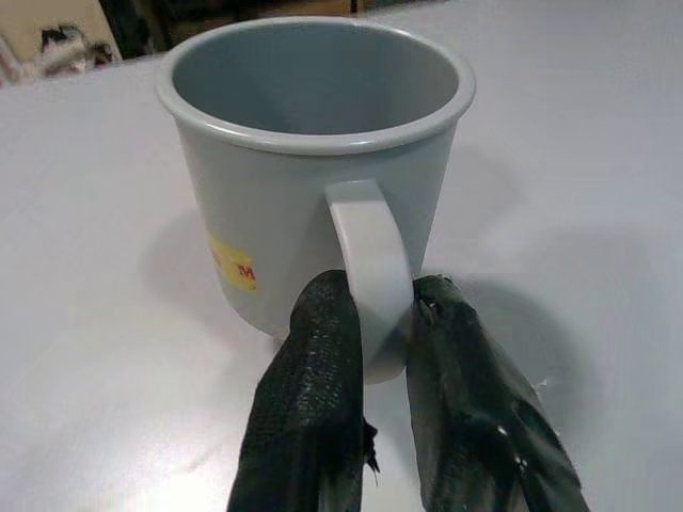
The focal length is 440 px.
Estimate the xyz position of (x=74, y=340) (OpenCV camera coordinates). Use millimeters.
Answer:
(-121, 38, 193)

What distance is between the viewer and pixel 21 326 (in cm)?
19.9

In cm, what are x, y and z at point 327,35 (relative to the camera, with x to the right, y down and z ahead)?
(-0.6, -7.5, 14.6)

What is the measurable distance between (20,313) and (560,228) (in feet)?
0.889

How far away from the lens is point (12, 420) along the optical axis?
0.553ft

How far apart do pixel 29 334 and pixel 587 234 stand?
0.901 feet

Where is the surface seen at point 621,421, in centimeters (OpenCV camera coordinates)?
(10.1, 6.1, 15.8)

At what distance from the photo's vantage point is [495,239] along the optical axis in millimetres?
222

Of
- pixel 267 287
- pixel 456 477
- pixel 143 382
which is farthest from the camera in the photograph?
pixel 143 382

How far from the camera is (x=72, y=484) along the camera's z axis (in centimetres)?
15.2

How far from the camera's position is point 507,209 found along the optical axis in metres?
0.236

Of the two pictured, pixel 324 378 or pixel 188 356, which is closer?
pixel 324 378

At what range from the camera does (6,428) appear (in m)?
0.166

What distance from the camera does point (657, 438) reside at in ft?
0.502

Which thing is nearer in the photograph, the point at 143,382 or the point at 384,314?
the point at 384,314

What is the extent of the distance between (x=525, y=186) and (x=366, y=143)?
0.187m

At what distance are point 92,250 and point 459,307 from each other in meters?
0.220

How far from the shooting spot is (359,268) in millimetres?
79

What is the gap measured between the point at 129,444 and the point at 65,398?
0.037 metres

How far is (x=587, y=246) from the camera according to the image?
218 millimetres

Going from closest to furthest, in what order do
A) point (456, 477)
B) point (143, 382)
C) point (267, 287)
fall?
point (456, 477) → point (267, 287) → point (143, 382)

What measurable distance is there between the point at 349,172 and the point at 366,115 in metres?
0.077

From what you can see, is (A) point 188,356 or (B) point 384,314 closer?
(B) point 384,314
